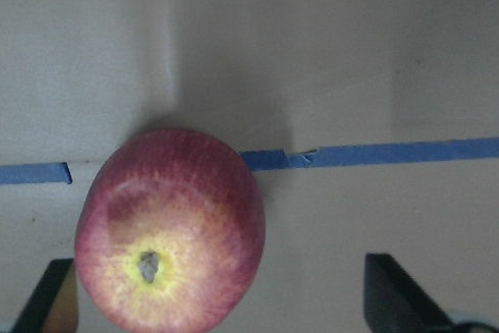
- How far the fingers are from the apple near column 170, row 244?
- 1.7 centimetres.
